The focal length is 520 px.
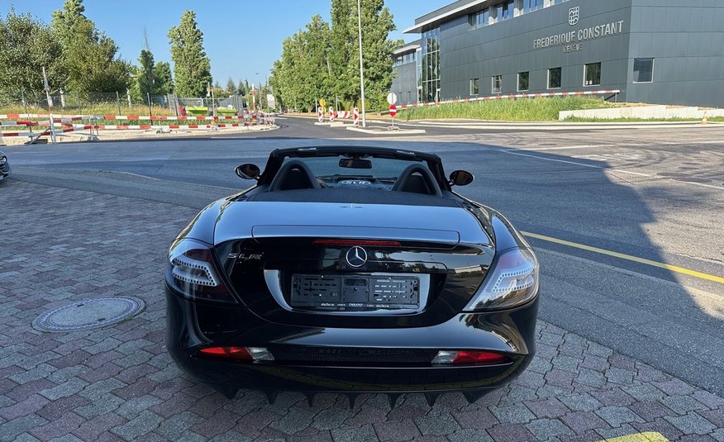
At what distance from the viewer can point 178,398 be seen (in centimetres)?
282

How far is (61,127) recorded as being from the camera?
3000cm

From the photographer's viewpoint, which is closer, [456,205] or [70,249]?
[456,205]

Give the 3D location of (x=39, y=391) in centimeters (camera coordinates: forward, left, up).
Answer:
(290, 181, -95)

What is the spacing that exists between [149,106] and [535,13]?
33323mm

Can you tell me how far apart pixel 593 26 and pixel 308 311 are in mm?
43070

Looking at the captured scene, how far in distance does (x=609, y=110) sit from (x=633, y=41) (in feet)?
22.3

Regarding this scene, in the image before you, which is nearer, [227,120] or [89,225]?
[89,225]

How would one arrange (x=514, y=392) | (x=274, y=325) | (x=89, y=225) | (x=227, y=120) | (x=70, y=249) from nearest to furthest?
1. (x=274, y=325)
2. (x=514, y=392)
3. (x=70, y=249)
4. (x=89, y=225)
5. (x=227, y=120)

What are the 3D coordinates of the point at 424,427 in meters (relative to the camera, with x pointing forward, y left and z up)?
(2.57, -0.31, -1.02)

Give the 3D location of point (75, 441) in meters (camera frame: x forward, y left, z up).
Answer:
(2.44, 1.35, -1.04)

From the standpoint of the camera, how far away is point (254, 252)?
7.27 feet

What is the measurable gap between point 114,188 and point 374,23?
159ft

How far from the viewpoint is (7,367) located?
10.5 feet

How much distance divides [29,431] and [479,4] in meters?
54.3

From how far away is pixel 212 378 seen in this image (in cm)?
233

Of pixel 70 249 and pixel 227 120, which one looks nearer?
pixel 70 249

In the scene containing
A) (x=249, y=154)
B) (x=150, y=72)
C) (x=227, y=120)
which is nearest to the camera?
(x=249, y=154)

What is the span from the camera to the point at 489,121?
37281 mm

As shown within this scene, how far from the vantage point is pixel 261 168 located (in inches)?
525

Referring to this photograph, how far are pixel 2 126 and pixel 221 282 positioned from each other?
3435cm

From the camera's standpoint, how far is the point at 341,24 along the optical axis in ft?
186

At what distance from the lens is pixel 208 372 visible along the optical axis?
91.4 inches
